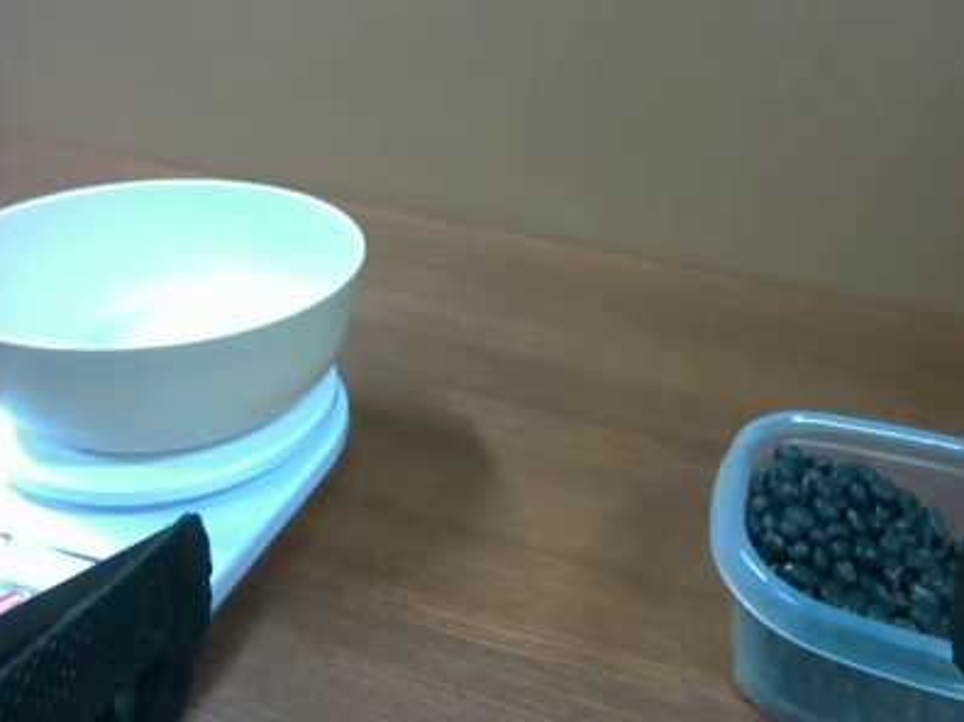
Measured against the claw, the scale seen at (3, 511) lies left.
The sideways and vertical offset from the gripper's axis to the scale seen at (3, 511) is 8.9 inches to the left and 5.2 inches down.
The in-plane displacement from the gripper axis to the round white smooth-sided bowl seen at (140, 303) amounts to 9.1 inches to the left and 4.1 inches down.
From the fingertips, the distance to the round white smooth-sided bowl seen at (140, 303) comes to 14.9 inches.
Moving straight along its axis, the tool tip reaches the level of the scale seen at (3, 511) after 6.3 inches.
